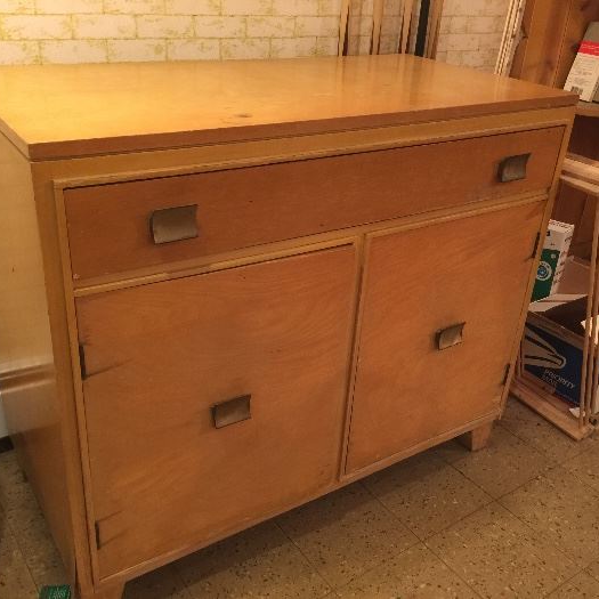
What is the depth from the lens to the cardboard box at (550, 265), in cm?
204.5
